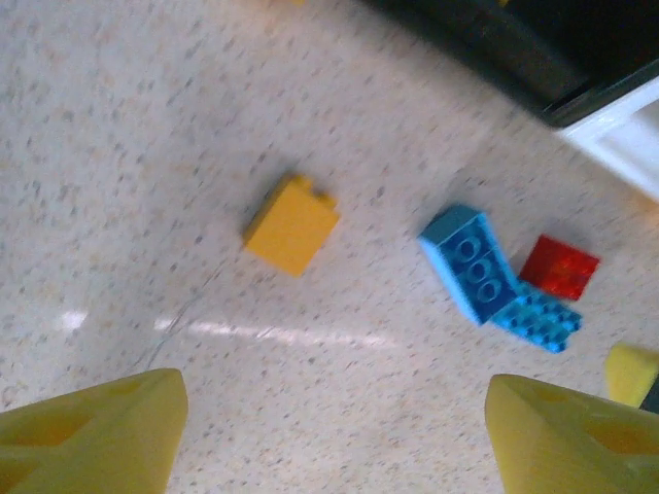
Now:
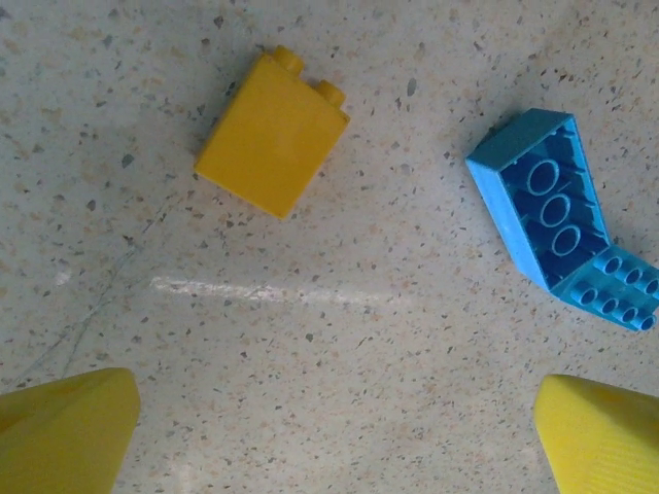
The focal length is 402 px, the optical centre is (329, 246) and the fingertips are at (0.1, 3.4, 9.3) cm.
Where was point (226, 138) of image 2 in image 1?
[264, 228]
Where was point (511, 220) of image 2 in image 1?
[450, 277]
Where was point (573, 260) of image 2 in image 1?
[495, 304]
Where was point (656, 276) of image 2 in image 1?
[563, 310]
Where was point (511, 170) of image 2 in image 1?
[446, 245]
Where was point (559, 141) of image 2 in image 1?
[476, 227]
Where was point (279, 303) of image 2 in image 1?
[290, 334]
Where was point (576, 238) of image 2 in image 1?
[494, 290]
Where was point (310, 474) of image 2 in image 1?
[309, 475]
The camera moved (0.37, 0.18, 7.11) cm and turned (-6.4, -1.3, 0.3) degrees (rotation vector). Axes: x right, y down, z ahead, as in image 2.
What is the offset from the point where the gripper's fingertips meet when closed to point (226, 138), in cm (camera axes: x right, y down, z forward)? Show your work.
In image 1: (264, 228)
Lens distortion: small
Corrected for the turn = (264, 228) rotated by (6.4, 1.3, -0.3) degrees = (272, 183)
Parallax in x = 272 − 226 = 46 px
Pixels from centre = 272 − 329 = -57 px
Depth = (focal length × move right − pixels from centre × move ahead) / parallax = (402 × 0.37 − (-57) × 7.11) / 46 = (148.74 − (-405.27)) / 46 = 554.01 / 46 = 12.0 cm
Right of the camera = (x − centre x) × depth / focal length = (226 − 329) × 12.0 / 402 = -3.1 cm
Down from the camera = (y − centre y) × depth / focal length = (138 − 246) × 12.0 / 402 = -3.2 cm
From the fingertips = (right, down, depth) − fingertips = (-3.1, -3.2, 12.0) − (0.1, 3.4, 9.3) = (-3.2, -6.6, 2.7) cm
Is that point where the fingertips would close? no
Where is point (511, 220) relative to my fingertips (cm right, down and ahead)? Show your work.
In image 1: (450, 277)
Lens distortion: small
Corrected for the turn = (450, 277) rotated by (6.4, 1.3, -0.3) degrees = (460, 231)
Parallax in x = 460 − 511 = -51 px
Pixels from centre = 460 − 329 = 131 px
Depth = (focal length × move right − pixels from centre × move ahead) / parallax = (402 × 0.37 − 131 × 7.11) / (-51) = (148.74 − 931.41) / (-51) = -782.67 / (-51) = 15.3 cm
Right of the camera = (x − centre x) × depth / focal length = (511 − 329) × 15.3 / 402 = 6.9 cm
Down from the camera = (y − centre y) × depth / focal length = (220 − 246) × 15.3 / 402 = -1.0 cm
From the fingertips = (right, down, depth) − fingertips = (6.9, -1.0, 15.3) − (0.1, 3.4, 9.3) = (6.8, -4.4, 6.0) cm
Is that point where the fingertips would close? no
